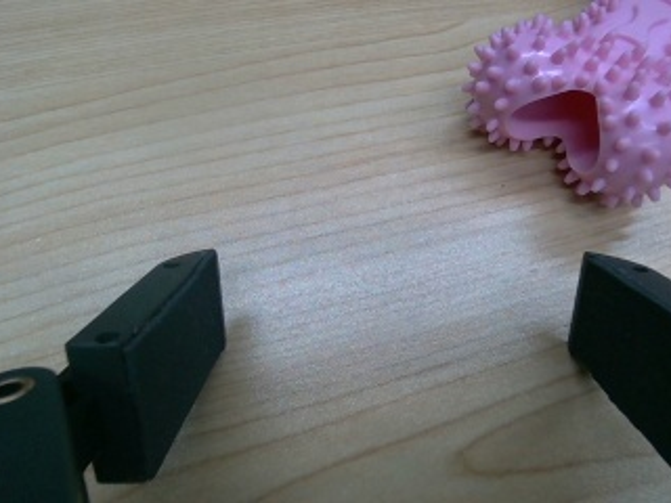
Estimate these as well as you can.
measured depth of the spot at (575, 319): 3.6 inches
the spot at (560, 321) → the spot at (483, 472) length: 1.5 inches
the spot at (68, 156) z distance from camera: 5.2 inches
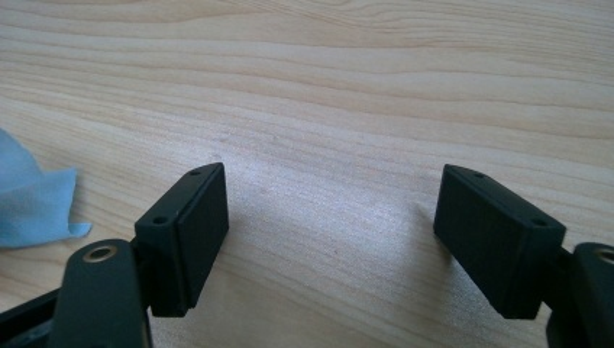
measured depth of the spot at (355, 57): 5.5 inches
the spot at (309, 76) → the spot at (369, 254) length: 3.1 inches
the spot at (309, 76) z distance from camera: 5.3 inches
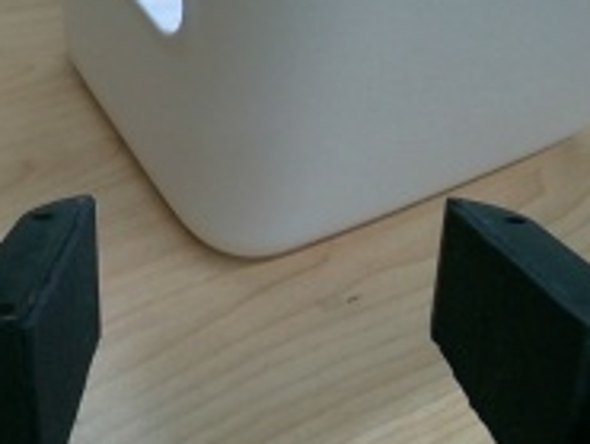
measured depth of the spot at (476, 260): 3.7 inches
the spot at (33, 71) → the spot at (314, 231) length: 6.2 inches
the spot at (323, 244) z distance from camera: 11.6 inches
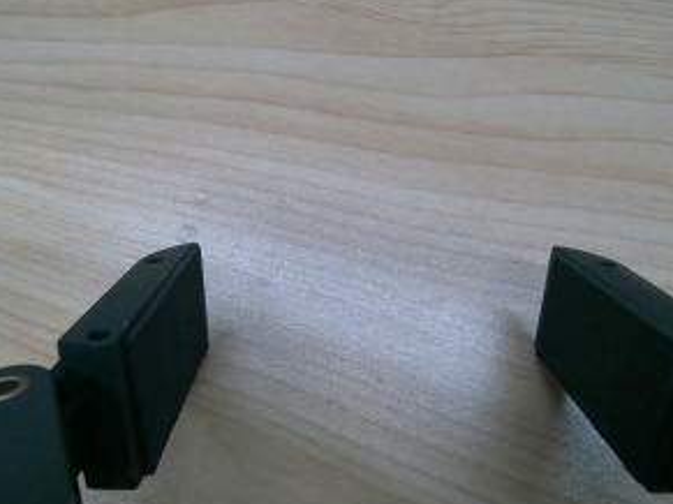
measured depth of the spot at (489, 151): 5.1 inches
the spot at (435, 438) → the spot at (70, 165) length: 4.2 inches
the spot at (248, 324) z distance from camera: 4.1 inches
